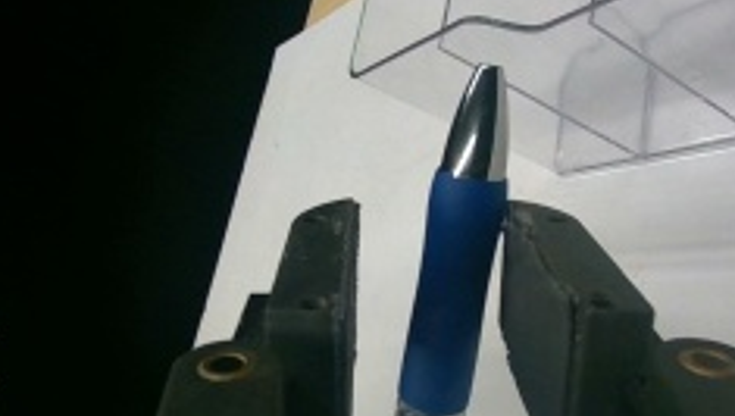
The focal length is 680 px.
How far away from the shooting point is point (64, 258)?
42.65 inches

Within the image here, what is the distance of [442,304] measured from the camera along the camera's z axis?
9.9 centimetres

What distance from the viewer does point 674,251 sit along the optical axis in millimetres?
220

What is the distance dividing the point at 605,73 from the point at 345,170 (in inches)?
9.97

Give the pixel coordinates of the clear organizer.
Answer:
[683,4]

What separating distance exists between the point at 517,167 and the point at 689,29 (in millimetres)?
137

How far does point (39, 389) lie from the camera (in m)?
1.07

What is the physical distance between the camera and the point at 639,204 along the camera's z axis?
237 mm

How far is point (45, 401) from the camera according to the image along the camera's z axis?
1080 millimetres

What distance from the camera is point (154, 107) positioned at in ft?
3.78

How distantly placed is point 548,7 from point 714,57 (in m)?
0.06

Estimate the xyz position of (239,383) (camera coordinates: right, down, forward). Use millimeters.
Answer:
(-12, 17, 65)

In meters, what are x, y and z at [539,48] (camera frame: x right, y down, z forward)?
(0.046, -0.043, 0.183)

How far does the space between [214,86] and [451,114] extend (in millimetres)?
1035

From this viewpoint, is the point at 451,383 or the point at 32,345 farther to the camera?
the point at 32,345

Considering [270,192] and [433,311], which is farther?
[270,192]

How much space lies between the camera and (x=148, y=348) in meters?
1.15

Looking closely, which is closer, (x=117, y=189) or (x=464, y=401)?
(x=464, y=401)
